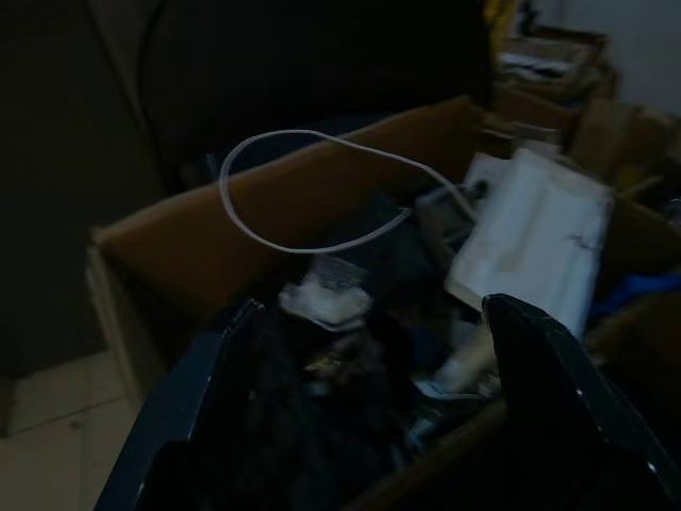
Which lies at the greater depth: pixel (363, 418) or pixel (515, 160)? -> Pixel (515, 160)
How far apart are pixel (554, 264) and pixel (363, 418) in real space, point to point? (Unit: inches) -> 8.0 inches
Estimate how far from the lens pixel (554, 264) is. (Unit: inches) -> 14.2 inches
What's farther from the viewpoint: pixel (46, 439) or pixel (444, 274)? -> Pixel (46, 439)
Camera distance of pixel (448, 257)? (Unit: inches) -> 14.6 inches
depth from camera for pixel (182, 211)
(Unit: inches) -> 15.4 inches
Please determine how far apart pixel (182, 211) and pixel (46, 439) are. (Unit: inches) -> 28.8 inches
